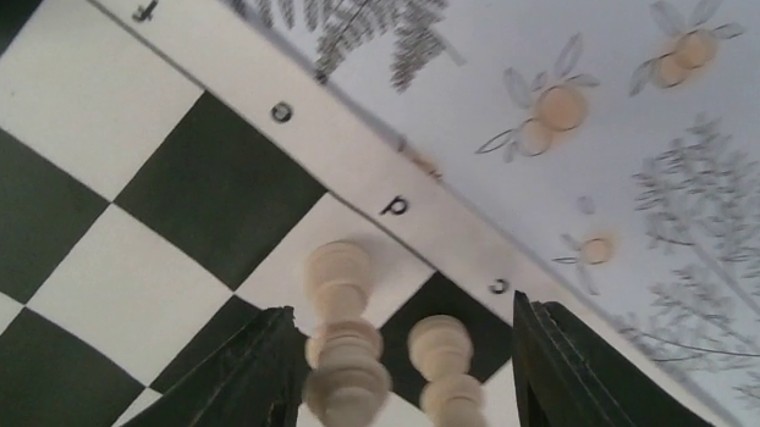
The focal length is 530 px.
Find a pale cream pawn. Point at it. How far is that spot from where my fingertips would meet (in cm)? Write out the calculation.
Where the fingertips would meet: at (417, 334), depth ≈ 9.5 cm
Pale cream pawn: at (348, 381), depth ≈ 9.3 cm
Forward = object depth - fingertip depth = 9.3 - 9.5 = -0.2 cm
Right of the fingertips ≈ -1.2 cm
Down from the fingertips ≈ 0.8 cm
Distance = √(forward² + right² + down²) = √((-0.2)² + (-1.2)² + 0.8²) = 1.5 cm
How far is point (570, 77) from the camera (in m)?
0.130
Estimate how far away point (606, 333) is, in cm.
14.9
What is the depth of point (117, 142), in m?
0.122
